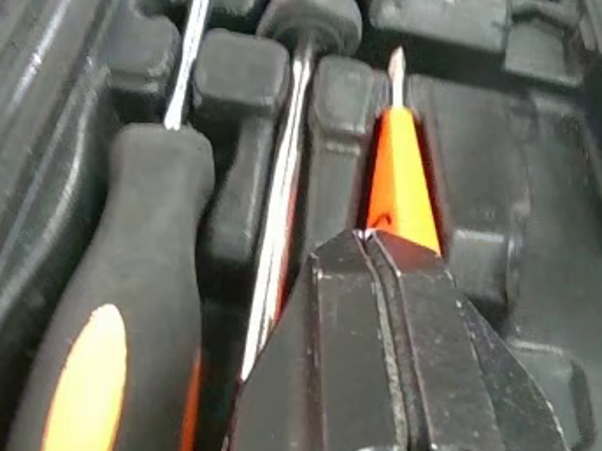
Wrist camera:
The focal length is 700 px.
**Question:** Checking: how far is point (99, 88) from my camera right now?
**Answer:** 5.0 inches

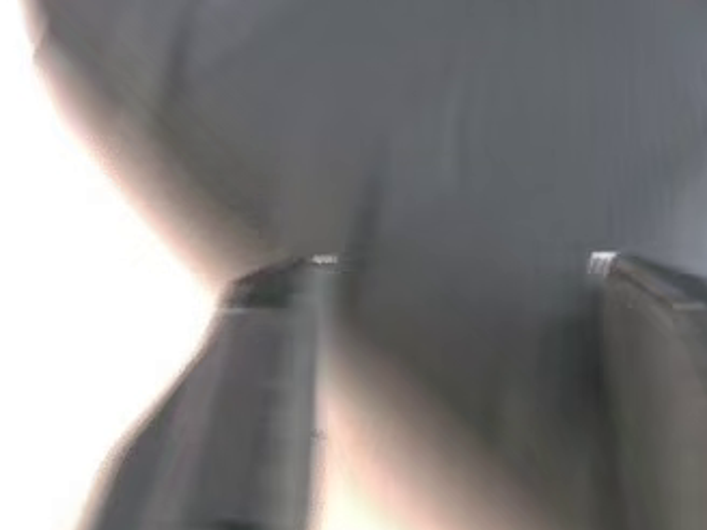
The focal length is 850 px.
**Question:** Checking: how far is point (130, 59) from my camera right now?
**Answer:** 6.2 inches

